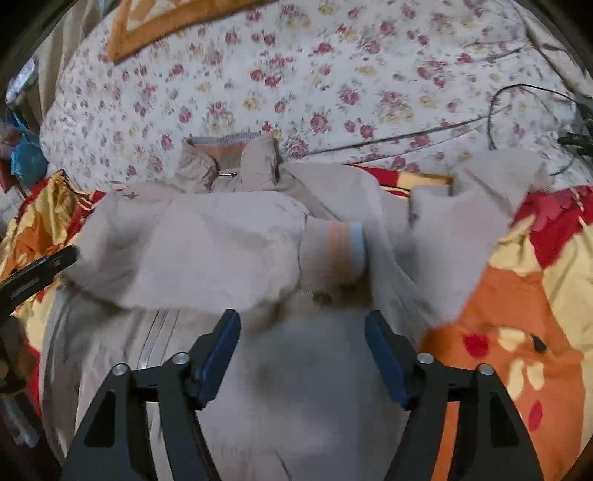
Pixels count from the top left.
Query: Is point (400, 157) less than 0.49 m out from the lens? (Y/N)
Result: Y
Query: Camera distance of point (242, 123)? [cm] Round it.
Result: Point (242, 123) sits about 28 cm away.
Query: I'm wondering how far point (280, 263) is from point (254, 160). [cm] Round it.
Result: ~17 cm
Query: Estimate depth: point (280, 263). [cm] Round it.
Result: About 16 cm from the camera.
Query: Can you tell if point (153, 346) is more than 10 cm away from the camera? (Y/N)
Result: Y
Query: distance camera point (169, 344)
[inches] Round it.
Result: That's 6 in.
